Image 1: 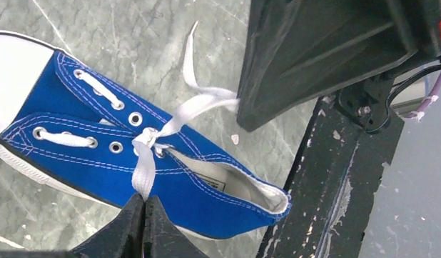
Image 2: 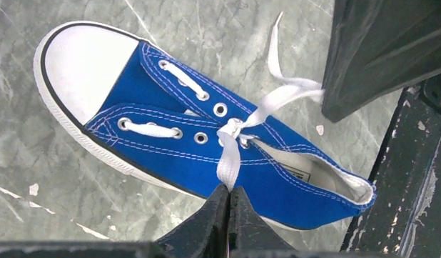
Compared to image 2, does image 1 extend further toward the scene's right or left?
right
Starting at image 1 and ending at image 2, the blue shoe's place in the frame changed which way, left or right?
right
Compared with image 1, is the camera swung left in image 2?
yes
